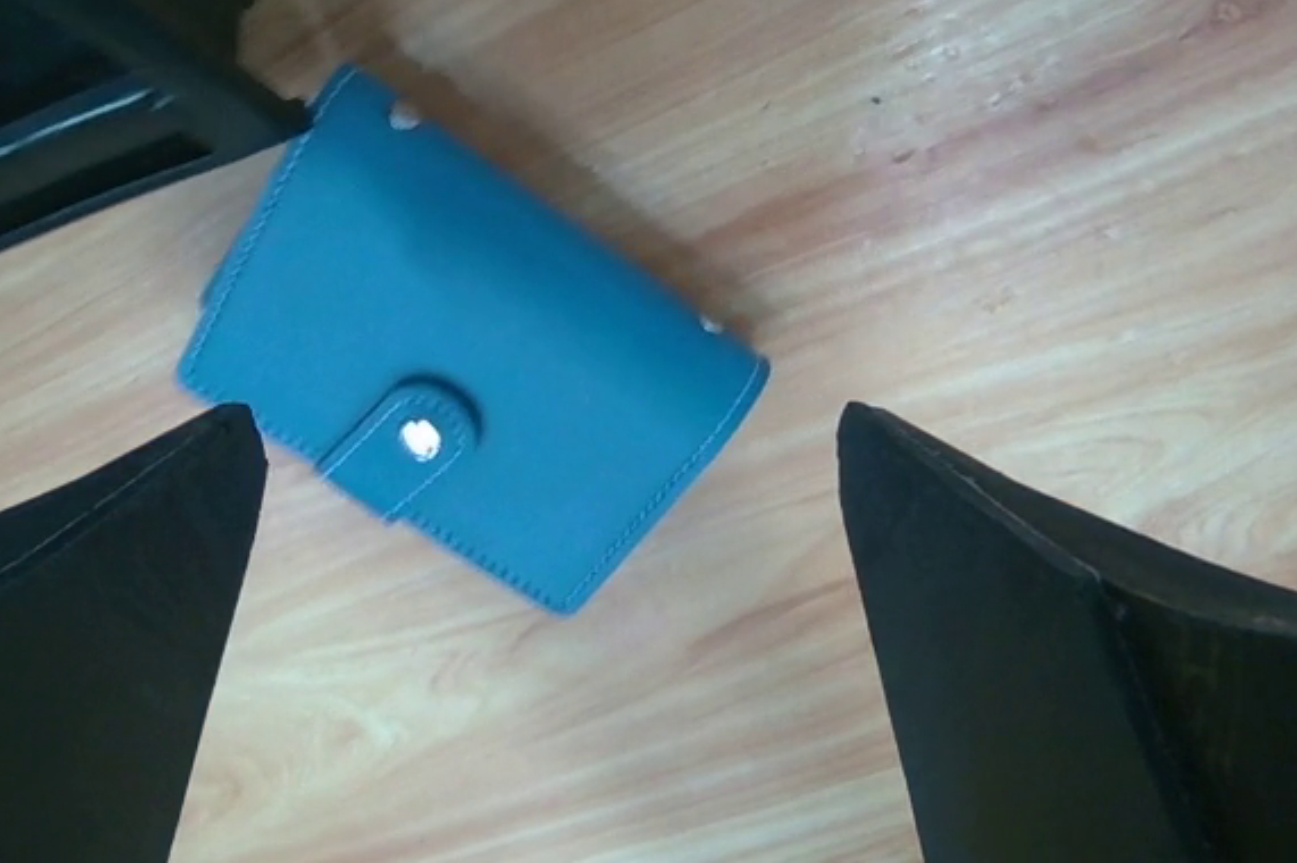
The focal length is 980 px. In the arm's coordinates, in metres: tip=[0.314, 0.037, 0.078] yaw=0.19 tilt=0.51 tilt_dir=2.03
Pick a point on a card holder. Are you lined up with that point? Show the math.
Card holder: pixel (507, 391)
Where the gripper would land: (555, 318)
Offset right in the image ≈ -0.010 m
Offset up in the image ≈ -0.017 m
Image right, in the arm's axes = (cos(yaw), sin(yaw)) = (cos(0.19), sin(0.19)) = (0.982, 0.189)
Image up, in the arm's axes = (-sin(yaw), cos(yaw)) = (-0.189, 0.982)
Move = offset right × image right + offset up × image up = -0.010 × (0.982, 0.189) + (-0.017) × (-0.189, 0.982) = (-0.007, -0.019) m
Goal = tip + move = (0.314, 0.037) + (-0.007, -0.019) = (0.307, 0.018) m
Length of the move = √((-0.007)² + (-0.019)²) = 0.02025 m
Lined up (within 0.02 m)? 0.02025 ≥ 0.02, so no
